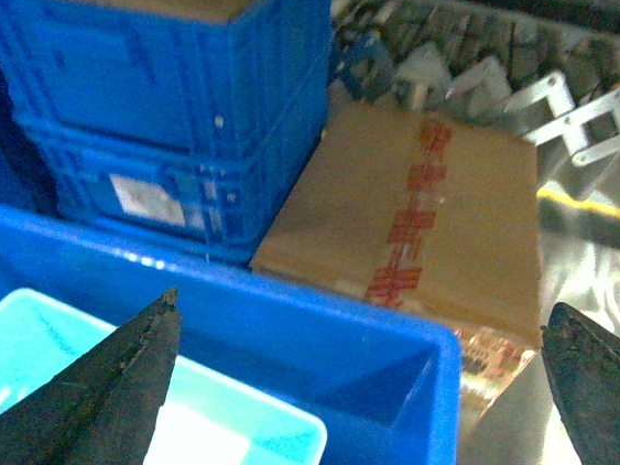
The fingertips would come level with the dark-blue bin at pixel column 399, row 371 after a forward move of 17.4cm.
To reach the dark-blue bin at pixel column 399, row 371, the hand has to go right.
